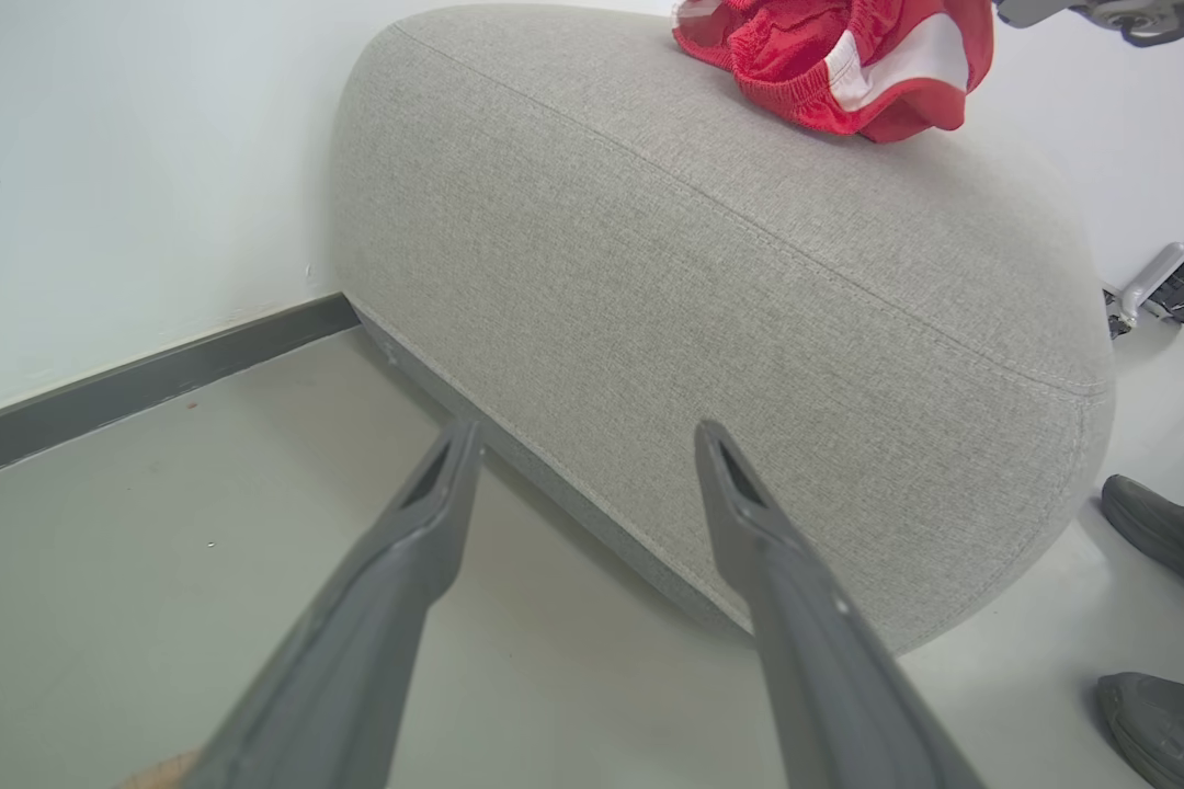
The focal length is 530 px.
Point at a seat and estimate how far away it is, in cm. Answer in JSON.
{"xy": [756, 330], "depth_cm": 26.8}
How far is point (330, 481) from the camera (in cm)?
45.0
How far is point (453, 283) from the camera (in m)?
0.366
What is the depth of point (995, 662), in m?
0.519
